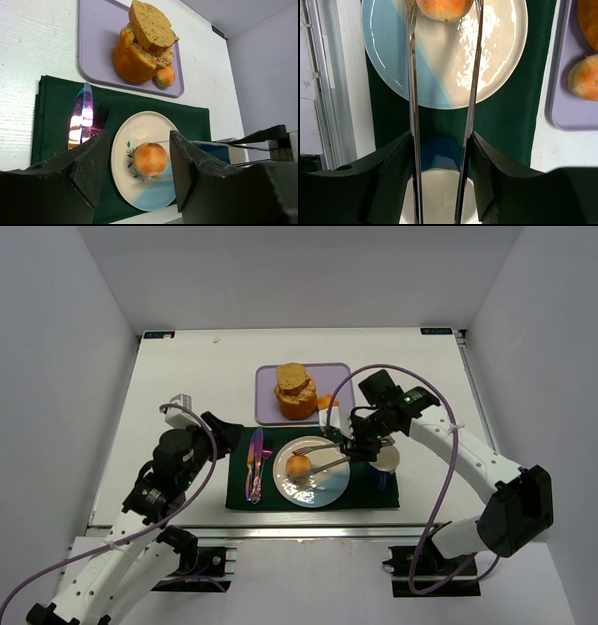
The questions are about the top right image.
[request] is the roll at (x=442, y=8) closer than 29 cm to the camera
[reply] yes
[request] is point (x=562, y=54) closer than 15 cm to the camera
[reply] no
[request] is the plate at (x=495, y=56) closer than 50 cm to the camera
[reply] yes
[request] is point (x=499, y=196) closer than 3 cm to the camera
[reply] no
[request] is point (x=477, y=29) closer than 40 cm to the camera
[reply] yes
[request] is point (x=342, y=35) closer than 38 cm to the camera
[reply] yes
